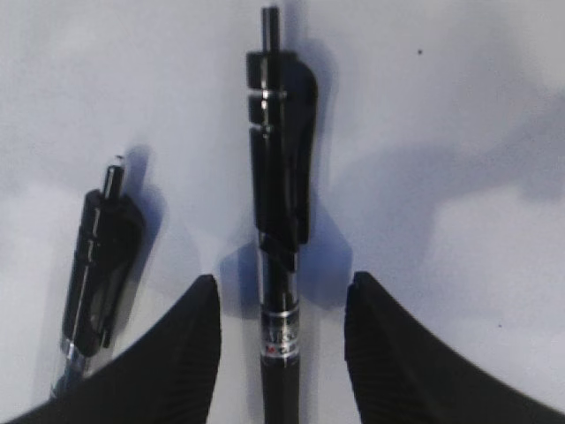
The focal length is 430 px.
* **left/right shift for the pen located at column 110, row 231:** 0.04 metres to the left
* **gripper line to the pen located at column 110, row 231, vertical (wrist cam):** 0.02 metres up
